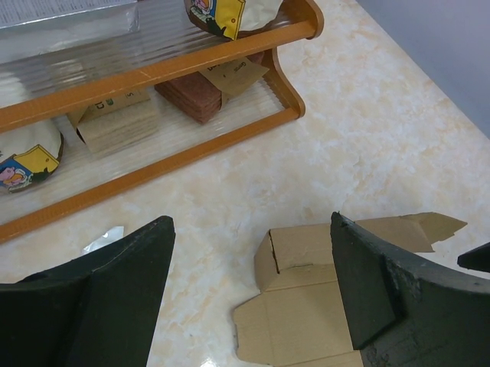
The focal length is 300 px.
I'm aiming for the cardboard seen at (293, 325): left or right from here?
Options: left | right
right
Tell me how far into the scene the cardboard seen at (293, 325) sits, measured from the camera.
Options: 390mm | 240mm
390mm
